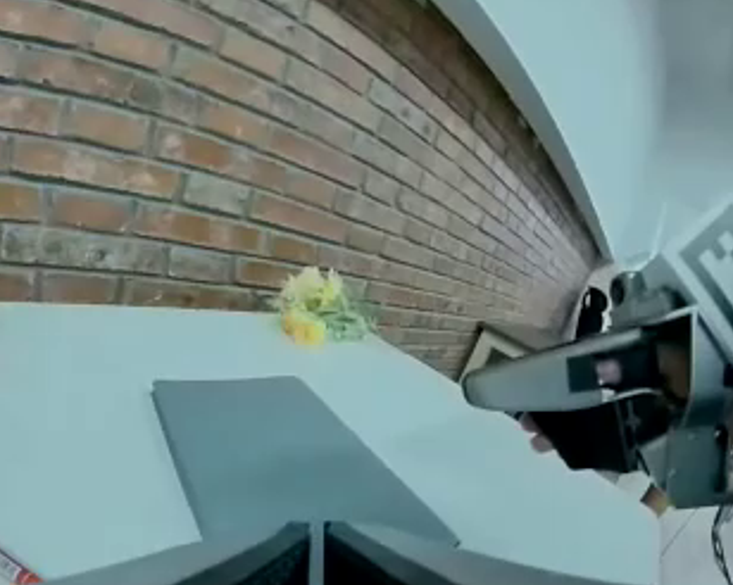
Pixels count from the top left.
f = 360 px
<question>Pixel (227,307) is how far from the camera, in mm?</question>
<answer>Its depth is about 630 millimetres.</answer>
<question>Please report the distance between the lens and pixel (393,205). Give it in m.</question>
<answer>I'd estimate 0.853 metres.</answer>
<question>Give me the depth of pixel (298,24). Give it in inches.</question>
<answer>Estimated at 21.4 inches.</answer>
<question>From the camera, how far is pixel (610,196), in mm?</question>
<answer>Roughly 1770 millimetres from the viewpoint.</answer>
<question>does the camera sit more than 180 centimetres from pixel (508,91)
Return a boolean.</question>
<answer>False</answer>
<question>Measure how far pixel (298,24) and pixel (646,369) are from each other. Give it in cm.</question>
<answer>Somewhere around 67.0 centimetres.</answer>
